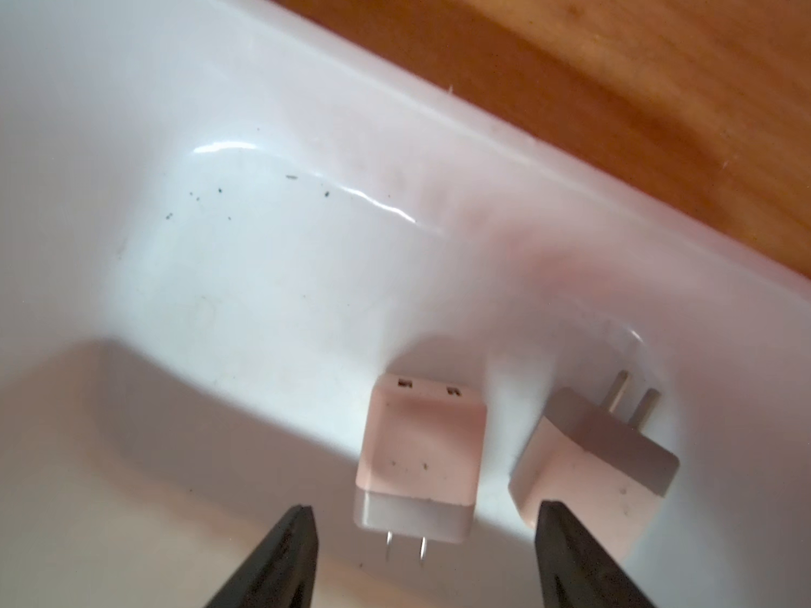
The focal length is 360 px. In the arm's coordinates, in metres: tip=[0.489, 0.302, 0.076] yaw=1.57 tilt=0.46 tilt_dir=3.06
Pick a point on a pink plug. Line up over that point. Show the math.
Pink plug: pixel (419, 467)
Spot straight below the gripper: (424, 480)
Gap right in the picture ≈ -0.002 m
Gap up in the picture ≈ 0.004 m
Picture right, in the arm's axes = (cos(yaw), sin(yaw)) = (cos(1.57), sin(1.57)) = (0.001, 1.000)
Picture up, in the arm's axes = (-sin(yaw), cos(yaw)) = (-1.000, 0.001)
Move = gap right · picture right + gap up · picture up = -0.002 · (0.001, 1.000) + 0.004 · (-1.000, 0.001) = (-0.004, -0.002) m
New position = tip + move = (0.489, 0.302) + (-0.004, -0.002) = (0.485, 0.300) m
Distance to move = √((-0.004)² + (-0.002)²) = 0.004 m
Lined up before the move (within 0.02 m)? 0.004 < 0.02, so yes
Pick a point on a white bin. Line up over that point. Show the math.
White bin: pixel (199, 168)
Spot straight below the gripper: (424, 480)
Gap right in the picture ≈ -0.085 m
Gap up in the picture ≈ 0.102 m
Picture right, in the arm's axes = (cos(yaw), sin(yaw)) = (cos(1.57), sin(1.57)) = (0.001, 1.000)
Picture up, in the arm's axes = (-sin(yaw), cos(yaw)) = (-1.000, 0.001)
Move = gap right · picture right + gap up · picture up = -0.085 · (0.001, 1.000) + 0.102 · (-1.000, 0.001) = (-0.102, -0.085) m
New position = tip + move = (0.489, 0.302) + (-0.102, -0.085) = (0.387, 0.217) m
Distance to move = √((-0.102)² + (-0.085)²) = 0.133 m
Lined up before the move (within 0.02 m)? 0.133 ≥ 0.02, so no
